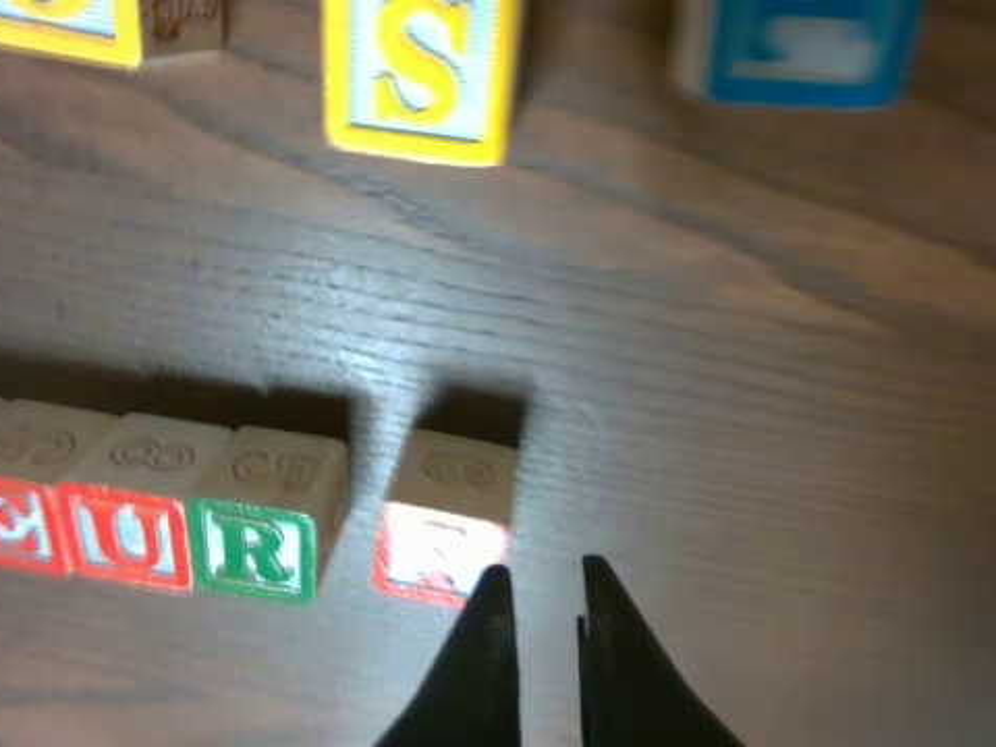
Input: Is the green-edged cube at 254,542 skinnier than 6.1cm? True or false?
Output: True.
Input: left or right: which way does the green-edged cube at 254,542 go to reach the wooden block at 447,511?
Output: Right.
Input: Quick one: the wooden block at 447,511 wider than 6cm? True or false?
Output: False.
